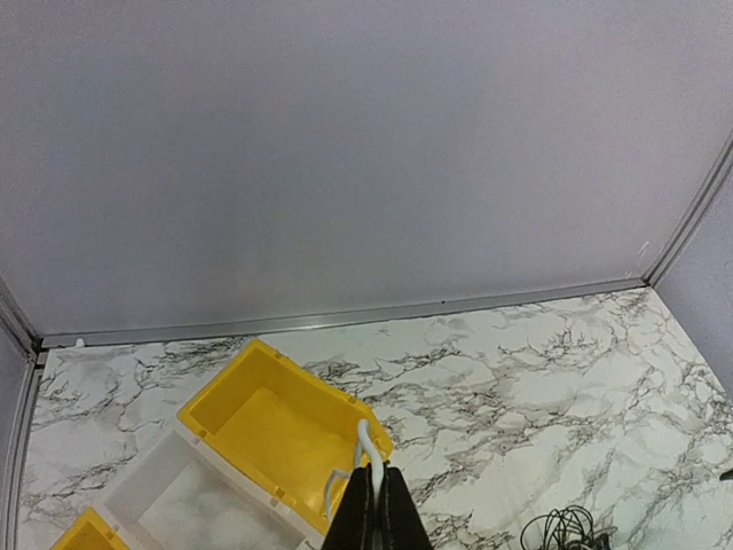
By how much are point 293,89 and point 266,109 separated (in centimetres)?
3.1

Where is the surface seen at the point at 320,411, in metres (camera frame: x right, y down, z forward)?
(-0.056, 0.136, 0.390)

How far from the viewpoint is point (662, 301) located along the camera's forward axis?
689 mm

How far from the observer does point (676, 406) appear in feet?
1.57

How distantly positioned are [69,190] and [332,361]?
0.37 meters

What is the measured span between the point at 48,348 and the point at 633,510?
32.64 inches

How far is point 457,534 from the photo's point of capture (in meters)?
0.34

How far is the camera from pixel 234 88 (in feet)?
0.96

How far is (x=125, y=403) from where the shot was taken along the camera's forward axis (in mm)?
382

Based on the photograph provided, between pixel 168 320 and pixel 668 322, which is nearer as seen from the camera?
pixel 168 320

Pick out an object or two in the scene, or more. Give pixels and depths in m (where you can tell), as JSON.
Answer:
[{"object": "white cable", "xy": [369, 449]}, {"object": "yellow bin", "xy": [275, 422], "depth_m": 0.404}]

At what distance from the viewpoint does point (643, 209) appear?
56.1cm

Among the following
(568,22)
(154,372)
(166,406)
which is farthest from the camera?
(154,372)

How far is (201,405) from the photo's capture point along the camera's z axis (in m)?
0.33

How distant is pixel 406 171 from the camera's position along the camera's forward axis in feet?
1.33

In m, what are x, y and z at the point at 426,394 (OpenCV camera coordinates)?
(0.065, 0.138, 0.460)

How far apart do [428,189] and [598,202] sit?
0.972ft

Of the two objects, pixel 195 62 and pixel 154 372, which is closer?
pixel 195 62
